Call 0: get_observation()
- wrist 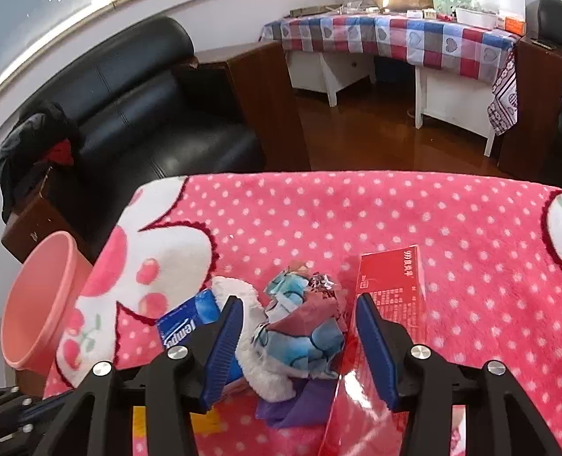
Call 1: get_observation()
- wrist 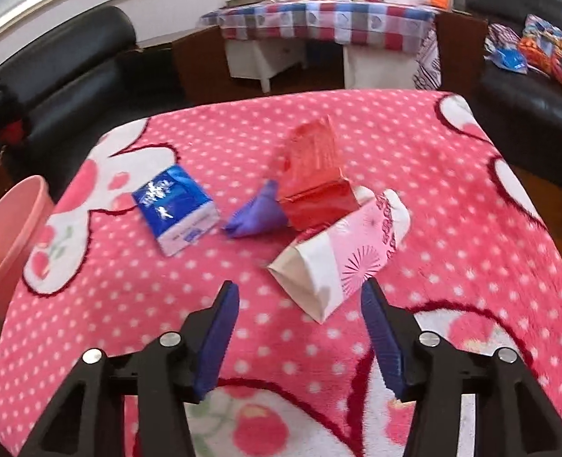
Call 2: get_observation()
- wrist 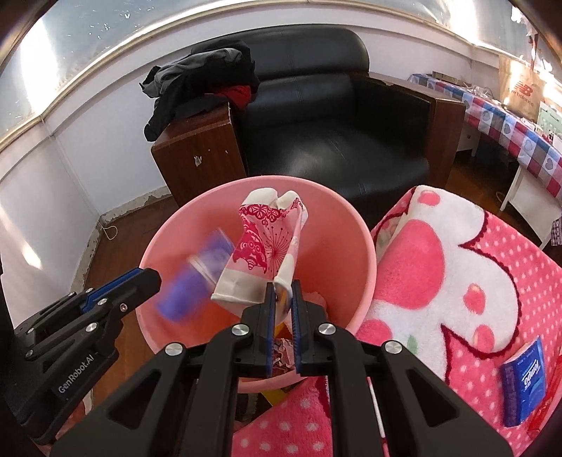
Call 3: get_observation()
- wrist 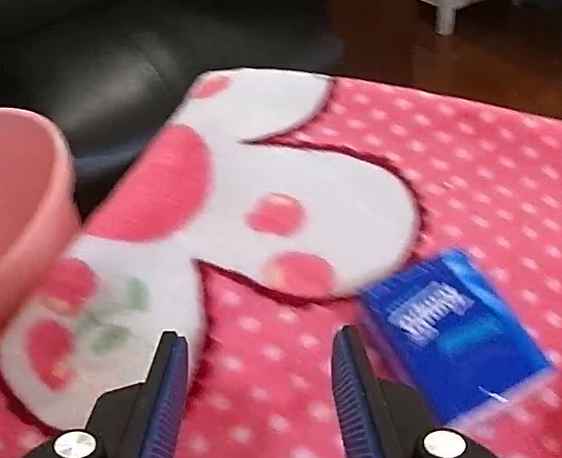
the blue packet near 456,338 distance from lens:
19.4 centimeters
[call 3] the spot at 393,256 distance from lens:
26.2 centimeters
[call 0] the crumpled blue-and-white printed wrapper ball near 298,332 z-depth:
12.1 centimeters
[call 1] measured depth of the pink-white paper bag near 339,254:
15.7 centimeters
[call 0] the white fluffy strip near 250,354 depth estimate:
14.6 centimeters
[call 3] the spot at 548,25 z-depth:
151.8 centimeters
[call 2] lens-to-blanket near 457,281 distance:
15.1 centimeters
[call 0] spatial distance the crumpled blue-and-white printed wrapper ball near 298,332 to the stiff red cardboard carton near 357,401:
4.4 centimeters
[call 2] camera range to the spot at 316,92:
75.2 centimeters
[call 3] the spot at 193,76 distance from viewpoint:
71.5 centimeters
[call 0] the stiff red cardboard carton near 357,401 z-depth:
9.9 centimeters
